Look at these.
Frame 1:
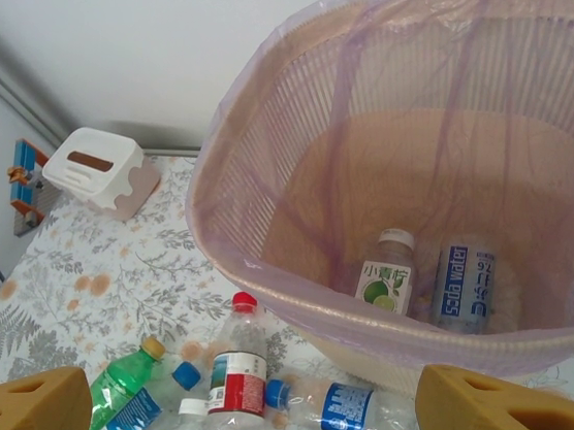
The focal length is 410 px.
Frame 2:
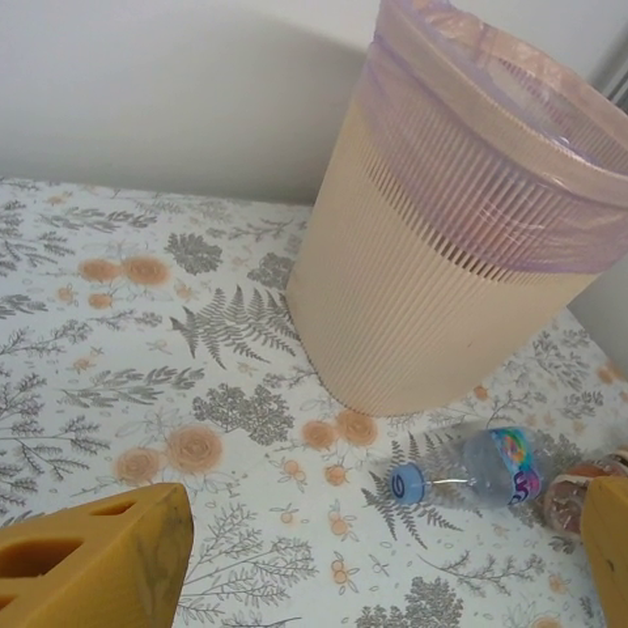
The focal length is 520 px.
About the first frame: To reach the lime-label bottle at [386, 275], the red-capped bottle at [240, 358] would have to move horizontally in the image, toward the right.
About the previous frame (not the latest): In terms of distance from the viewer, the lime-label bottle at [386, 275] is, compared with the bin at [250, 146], farther.
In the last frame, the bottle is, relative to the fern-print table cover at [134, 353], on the right.
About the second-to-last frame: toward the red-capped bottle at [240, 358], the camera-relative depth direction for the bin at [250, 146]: farther
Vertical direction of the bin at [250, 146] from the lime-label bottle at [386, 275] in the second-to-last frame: up
